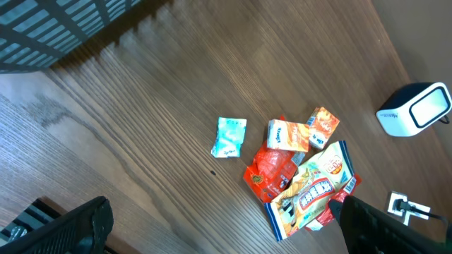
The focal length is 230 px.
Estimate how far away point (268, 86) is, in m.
0.449
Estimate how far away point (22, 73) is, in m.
0.314
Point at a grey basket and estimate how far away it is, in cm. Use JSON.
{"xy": [46, 25], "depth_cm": 20.5}
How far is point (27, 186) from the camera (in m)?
0.339
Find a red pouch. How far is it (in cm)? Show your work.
Pixel: (272, 169)
Opposite edges: (253, 159), (288, 181)
Size in the image = sqrt((288 - 253)^2 + (181 - 159)^2) = 41 px
Physical size ≈ 8.3 cm
Depth = focal length * physical size / size in the image = 230 * 8.3 / 41 = 46.6 cm
